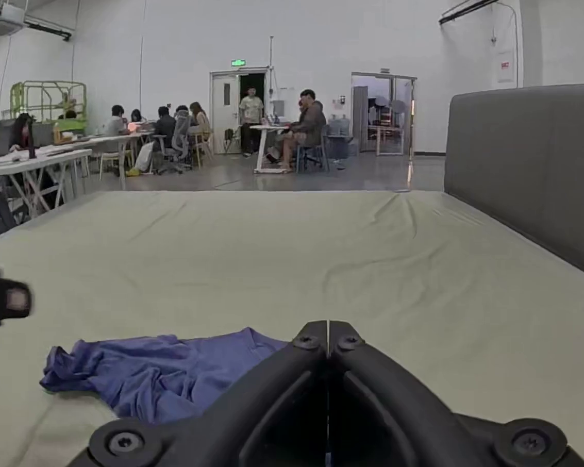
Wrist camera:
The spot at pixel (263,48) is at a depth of 6.03 m.
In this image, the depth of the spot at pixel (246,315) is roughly 0.54 m.
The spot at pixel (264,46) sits 6.01 m from the camera.
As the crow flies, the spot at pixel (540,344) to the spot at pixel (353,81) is 7.18 m.
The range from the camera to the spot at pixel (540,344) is 0.37 m.
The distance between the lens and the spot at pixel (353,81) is 6.32 m.
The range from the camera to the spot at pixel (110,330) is 0.47 m.
